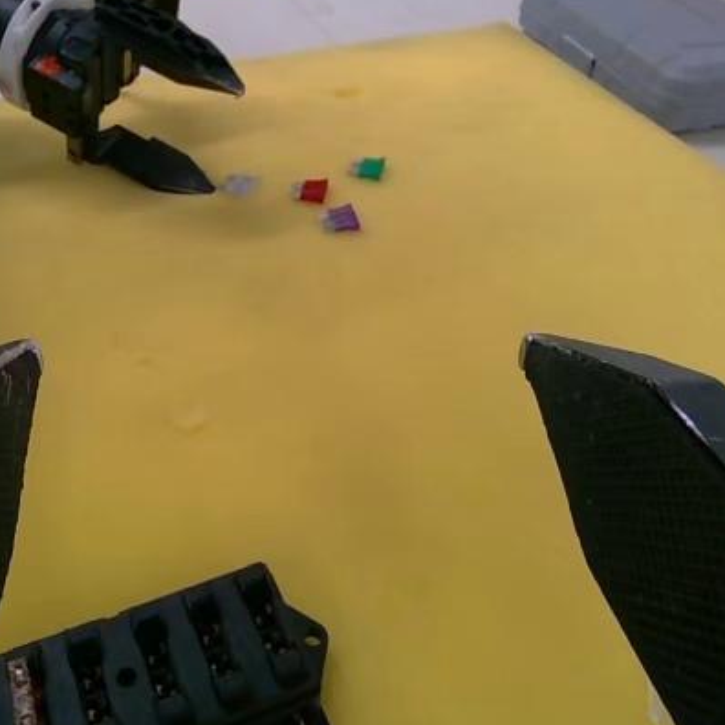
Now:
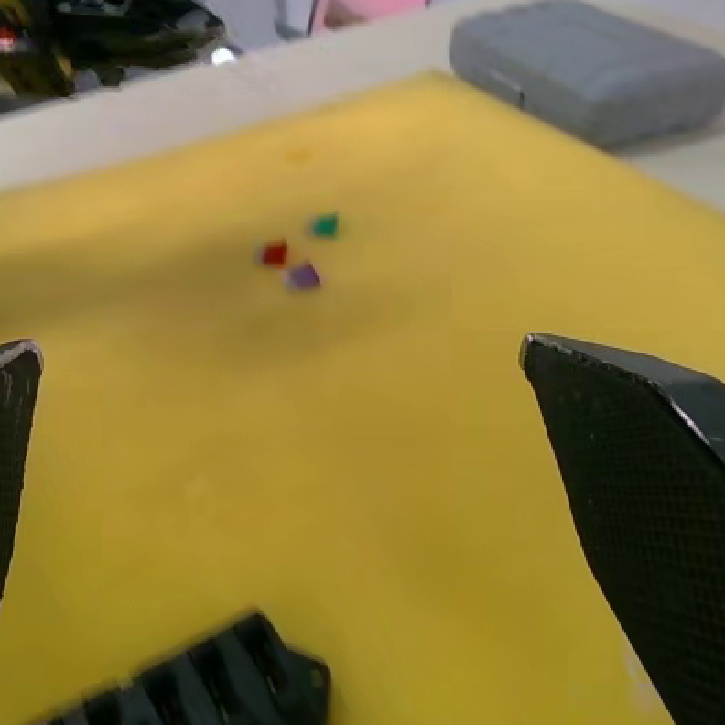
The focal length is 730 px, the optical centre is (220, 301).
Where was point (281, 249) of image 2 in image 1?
[321, 188]
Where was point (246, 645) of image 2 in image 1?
[245, 598]
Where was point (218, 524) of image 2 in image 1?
[224, 465]
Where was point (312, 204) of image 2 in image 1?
[358, 145]
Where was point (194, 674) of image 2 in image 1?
[186, 620]
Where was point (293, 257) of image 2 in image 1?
[333, 197]
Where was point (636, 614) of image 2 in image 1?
on the gripper
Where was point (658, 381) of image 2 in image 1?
on the gripper
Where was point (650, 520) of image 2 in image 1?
on the gripper
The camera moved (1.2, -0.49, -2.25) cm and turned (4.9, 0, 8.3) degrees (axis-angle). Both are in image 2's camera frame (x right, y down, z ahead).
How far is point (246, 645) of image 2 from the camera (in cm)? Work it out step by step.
Match in image 1: (245, 598)
Lens distortion: small
Corrected for the turn = (245, 598) rotated by (-4.9, 0, -8.3) degrees = (295, 666)
Parallax in x = 295 - 246 = 49 px
Pixels from centre = 295 - 220 = 75 px
Depth = (focal length * move right - pixels from centre * move ahead) / parallax = (730 * 1.2 - 75 * (-2.25)) / 49 = (876 - (-168.75)) / 49 = 1044.75 / 49 = 21.3 cm
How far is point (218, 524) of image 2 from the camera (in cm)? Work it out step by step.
Match in image 1: (224, 465)
Lens distortion: small
Corrected for the turn = (224, 465) rotated by (-4.9, 0, -8.3) degrees = (253, 529)
Parallax in x = 253 - 218 = 35 px
Pixels from centre = 253 - 220 = 33 px
Depth = (focal length * move right - pixels from centre * move ahead) / parallax = (730 * 1.2 - 33 * (-2.25)) / 35 = (876 - (-74.25)) / 35 = 950.25 / 35 = 27.1 cm
